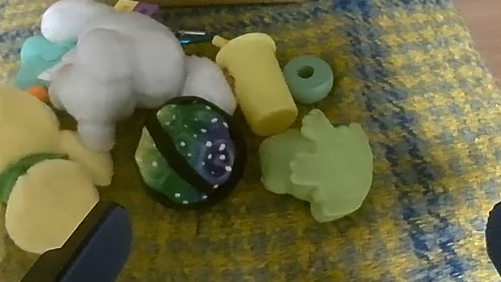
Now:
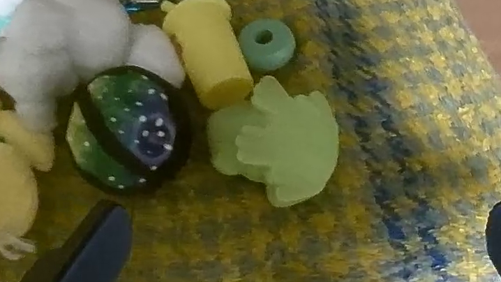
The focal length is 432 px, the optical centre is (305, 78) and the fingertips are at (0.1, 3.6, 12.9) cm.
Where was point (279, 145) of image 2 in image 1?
[324, 168]
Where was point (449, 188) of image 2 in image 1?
[466, 207]
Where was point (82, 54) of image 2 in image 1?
[144, 82]
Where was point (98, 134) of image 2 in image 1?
[169, 156]
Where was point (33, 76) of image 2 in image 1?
[100, 101]
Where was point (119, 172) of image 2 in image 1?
[185, 189]
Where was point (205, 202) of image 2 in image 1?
[255, 216]
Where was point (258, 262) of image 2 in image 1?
[302, 269]
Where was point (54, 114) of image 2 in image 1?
[113, 135]
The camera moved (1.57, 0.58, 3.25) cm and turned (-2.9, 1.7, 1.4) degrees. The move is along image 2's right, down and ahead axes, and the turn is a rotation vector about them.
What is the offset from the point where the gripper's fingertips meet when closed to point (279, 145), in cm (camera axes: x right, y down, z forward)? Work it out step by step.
Match in image 1: (324, 168)
Lens distortion: small
Corrected for the turn = (324, 168) rotated by (2.9, -1.7, -1.4) degrees = (313, 145)
Parallax in x = 313 - 279 = 34 px
Pixels from centre = 313 - 305 = 8 px
Depth = (focal length * move right - pixels from centre * move ahead) / parallax = (432 * 1.57 - 8 * 3.25) / 34 = (678.24 - 26) / 34 = 652.24 / 34 = 19.2 cm
Right of the camera = (x - centre x) * depth / focal length = (279 - 305) * 19.2 / 432 = -1.2 cm
Down from the camera = (y - centre y) * depth / focal length = (145 - 78) * 19.2 / 432 = 3.0 cm
From the fingertips = (right, down, depth) - fingertips = (-1.2, 3.0, 19.2) - (0.1, 3.6, 12.9) = (-1.3, -0.6, 6.3) cm
Between the fingers? no
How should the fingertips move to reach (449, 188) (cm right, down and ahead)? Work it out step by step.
Match in image 1: (466, 207)
Lens distortion: too large to triangulate
Depth ≈ 20.2 cm
Right of the camera ≈ 7.2 cm
Down from the camera ≈ 5.4 cm
From the fingertips = (right, down, depth) - fingertips = (7.2, 5.4, 20.2) - (0.1, 3.6, 12.9) = (7.1, 1.8, 7.3) cm
Between the fingers? no
